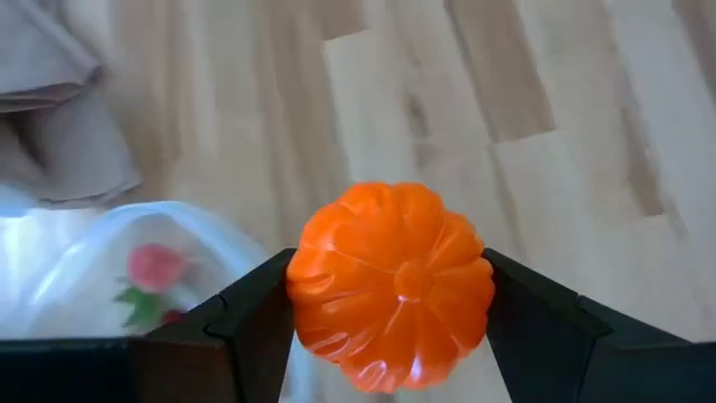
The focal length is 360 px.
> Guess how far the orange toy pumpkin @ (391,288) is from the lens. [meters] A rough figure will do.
I'd say 0.08 meters.
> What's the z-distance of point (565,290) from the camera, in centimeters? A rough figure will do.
8 centimeters or so.
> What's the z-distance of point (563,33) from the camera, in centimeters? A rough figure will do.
I'd estimate 23 centimeters.
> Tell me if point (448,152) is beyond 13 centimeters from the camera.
yes
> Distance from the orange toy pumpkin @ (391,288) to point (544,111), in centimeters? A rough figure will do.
Close to 20 centimeters.
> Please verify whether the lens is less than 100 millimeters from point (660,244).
no
